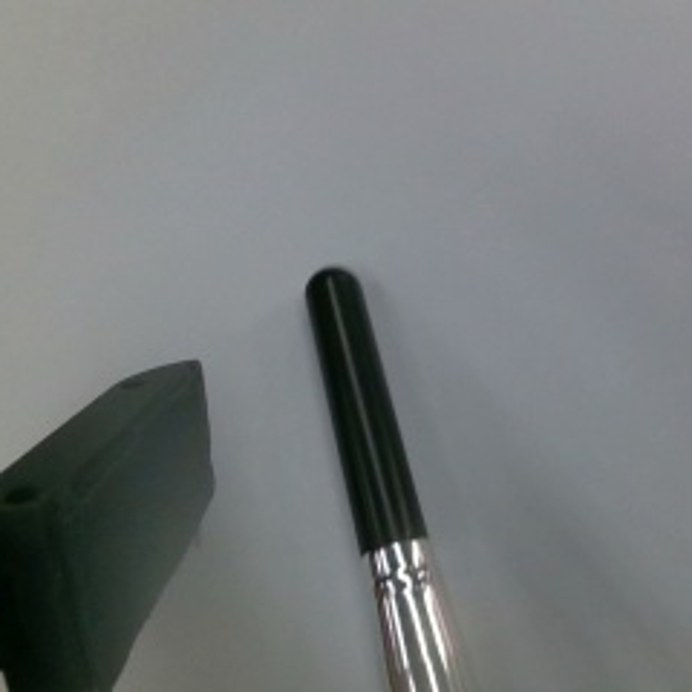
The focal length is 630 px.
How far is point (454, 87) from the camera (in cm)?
22.2
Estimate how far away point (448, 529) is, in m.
0.160
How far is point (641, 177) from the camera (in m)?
0.205
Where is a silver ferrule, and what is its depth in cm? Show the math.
Location: (416, 632)
Endpoints: (382, 625), (444, 614)
Apparent span = sqrt((444 - 382)**2 + (625 - 614)**2) = 63 px
Actual span ~ 1.4 cm
Depth = focal length * actual span / apparent span = 630 * 1.4 / 63 = 14.0 cm
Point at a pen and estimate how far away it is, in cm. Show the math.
Location: (393, 534)
Endpoints: (349, 490), (411, 476)
Apparent span = sqrt((411 - 349)**2 + (490 - 476)**2) = 64 px
Actual span ~ 1.6 cm
Depth = focal length * actual span / apparent span = 630 * 1.6 / 64 = 15.8 cm
